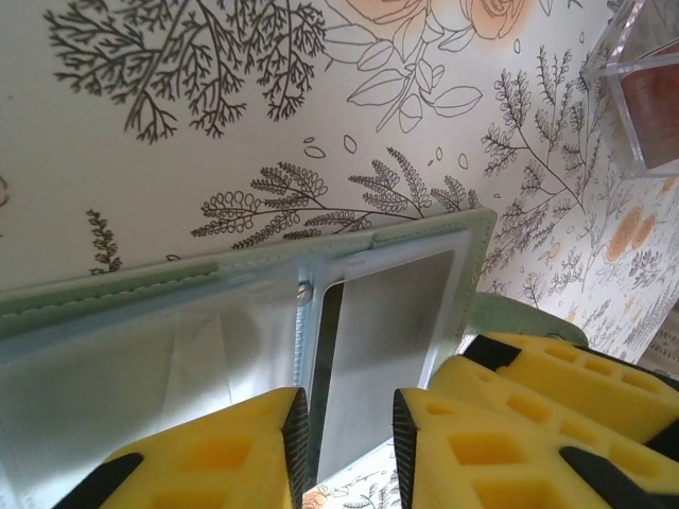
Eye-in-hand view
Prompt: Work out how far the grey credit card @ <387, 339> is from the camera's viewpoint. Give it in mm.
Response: 141 mm.

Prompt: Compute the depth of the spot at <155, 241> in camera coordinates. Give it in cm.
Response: Approximately 8.3 cm.

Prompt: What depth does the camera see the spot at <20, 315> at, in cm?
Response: Close to 7.3 cm.

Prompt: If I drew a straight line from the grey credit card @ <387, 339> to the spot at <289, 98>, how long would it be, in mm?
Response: Best guess: 86 mm.

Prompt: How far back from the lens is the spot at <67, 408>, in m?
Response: 0.082 m.

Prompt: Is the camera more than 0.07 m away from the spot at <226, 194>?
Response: Yes.

